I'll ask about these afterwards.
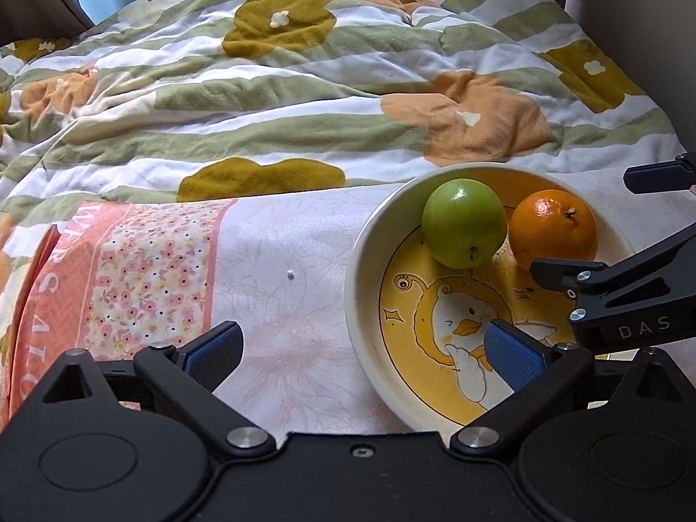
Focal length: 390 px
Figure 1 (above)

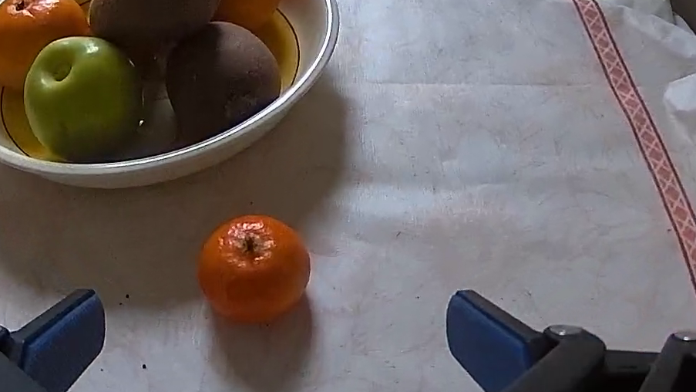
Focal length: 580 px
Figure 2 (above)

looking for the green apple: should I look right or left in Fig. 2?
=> Left
